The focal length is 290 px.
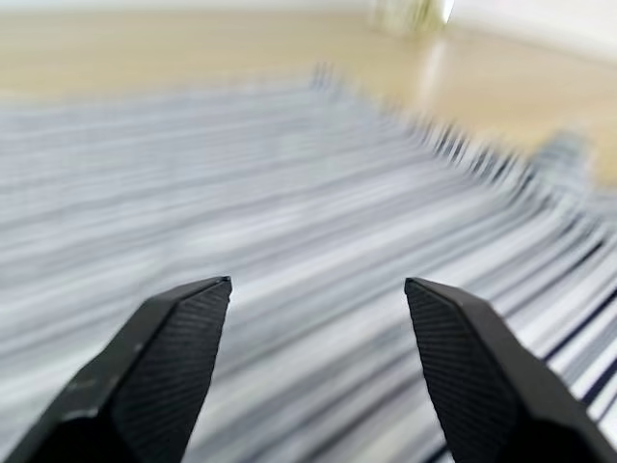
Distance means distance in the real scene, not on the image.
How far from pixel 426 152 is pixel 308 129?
0.357 ft

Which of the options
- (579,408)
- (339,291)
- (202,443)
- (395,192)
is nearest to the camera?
(579,408)

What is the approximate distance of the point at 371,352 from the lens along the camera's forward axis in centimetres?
13.2

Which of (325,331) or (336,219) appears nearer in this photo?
(325,331)

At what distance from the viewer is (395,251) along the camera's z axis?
6.93 inches

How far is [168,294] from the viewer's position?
74mm

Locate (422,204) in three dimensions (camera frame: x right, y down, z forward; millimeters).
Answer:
(79, -33, 211)

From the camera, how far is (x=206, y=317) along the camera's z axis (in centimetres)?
8.4

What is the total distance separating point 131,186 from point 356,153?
17.1cm

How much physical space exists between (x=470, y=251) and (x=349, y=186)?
0.304ft

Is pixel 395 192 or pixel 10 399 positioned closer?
pixel 10 399

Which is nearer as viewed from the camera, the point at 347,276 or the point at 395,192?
the point at 347,276

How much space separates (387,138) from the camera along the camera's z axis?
273 mm

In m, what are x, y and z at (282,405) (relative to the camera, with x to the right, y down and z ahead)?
(-0.012, 0.061, 0.114)

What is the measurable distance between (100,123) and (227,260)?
18.2 cm

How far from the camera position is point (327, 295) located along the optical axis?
0.492ft

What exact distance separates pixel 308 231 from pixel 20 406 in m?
0.153

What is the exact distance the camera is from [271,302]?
144 millimetres

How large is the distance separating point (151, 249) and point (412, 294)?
0.138 metres

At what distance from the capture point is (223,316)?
0.312 feet

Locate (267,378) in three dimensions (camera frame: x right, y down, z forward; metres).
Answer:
(-0.019, 0.053, 0.121)

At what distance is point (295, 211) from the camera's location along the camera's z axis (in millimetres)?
192

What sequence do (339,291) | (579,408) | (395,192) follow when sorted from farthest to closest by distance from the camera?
(395,192), (339,291), (579,408)
